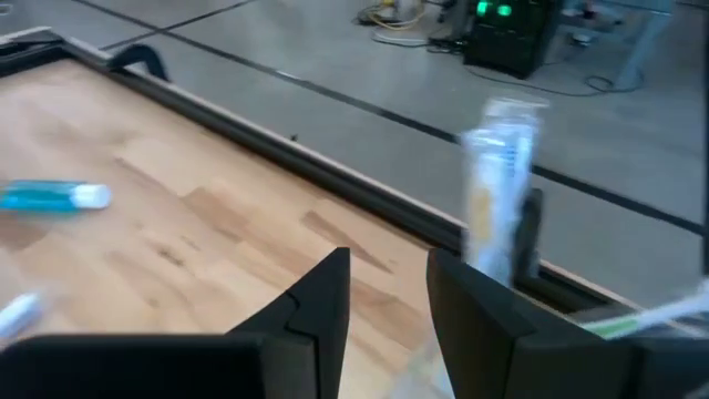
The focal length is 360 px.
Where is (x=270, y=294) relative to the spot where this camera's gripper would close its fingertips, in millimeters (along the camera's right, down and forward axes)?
(-78, 56, 181)

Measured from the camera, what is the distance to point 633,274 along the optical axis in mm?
1312

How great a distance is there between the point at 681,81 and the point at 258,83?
2854 millimetres

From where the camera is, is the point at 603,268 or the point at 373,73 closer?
the point at 603,268

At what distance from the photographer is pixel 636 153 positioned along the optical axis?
6.050ft

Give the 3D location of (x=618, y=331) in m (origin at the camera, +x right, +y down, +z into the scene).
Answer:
(0.113, 0.056, 0.152)

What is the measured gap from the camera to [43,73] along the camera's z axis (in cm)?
55.3

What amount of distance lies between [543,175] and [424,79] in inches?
43.18

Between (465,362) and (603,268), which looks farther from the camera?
(603,268)

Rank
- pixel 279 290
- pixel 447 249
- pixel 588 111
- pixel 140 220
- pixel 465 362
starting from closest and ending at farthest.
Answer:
pixel 465 362 → pixel 279 290 → pixel 447 249 → pixel 140 220 → pixel 588 111

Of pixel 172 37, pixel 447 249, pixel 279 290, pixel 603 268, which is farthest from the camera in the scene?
pixel 172 37

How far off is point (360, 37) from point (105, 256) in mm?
3004

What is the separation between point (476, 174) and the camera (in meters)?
0.162

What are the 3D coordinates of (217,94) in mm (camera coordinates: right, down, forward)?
(-851, -662, 2227)

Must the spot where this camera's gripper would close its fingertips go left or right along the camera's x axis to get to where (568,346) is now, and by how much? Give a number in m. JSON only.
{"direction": "right", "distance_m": 0.017}

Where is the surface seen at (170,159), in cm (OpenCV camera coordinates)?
(-21.1, -4.9, 41.0)

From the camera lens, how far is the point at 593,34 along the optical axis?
8.959 feet

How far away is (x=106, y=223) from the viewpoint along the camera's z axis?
339 millimetres

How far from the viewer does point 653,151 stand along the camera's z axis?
1.860 m

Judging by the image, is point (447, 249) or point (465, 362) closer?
point (465, 362)

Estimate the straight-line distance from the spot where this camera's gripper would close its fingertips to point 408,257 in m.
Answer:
0.214

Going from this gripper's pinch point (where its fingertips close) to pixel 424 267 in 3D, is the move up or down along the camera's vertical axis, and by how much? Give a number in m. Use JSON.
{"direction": "down", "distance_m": 0.039}

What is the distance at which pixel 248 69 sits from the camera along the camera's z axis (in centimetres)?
249.4

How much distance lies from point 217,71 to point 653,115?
9.037ft

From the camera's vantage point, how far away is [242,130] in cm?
42.6

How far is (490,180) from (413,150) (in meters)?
1.727

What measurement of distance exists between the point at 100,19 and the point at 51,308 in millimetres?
3876
